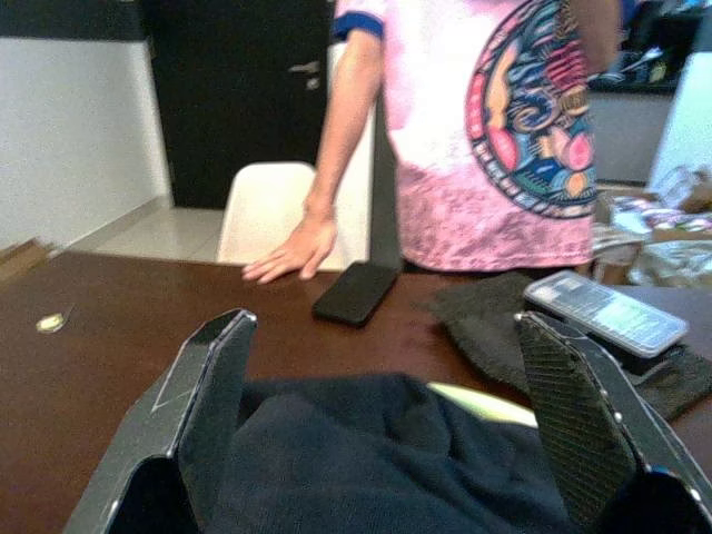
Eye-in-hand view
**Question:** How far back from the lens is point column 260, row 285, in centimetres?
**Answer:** Around 71.9 cm.

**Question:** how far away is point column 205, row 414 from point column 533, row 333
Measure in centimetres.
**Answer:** Around 7.2 cm.

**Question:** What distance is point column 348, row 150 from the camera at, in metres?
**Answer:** Around 0.789 m.

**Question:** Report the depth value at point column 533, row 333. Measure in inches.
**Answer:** Around 4.1 in.

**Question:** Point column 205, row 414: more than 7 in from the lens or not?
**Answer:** Nope.

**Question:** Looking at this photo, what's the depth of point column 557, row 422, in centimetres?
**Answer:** Around 9.3 cm.

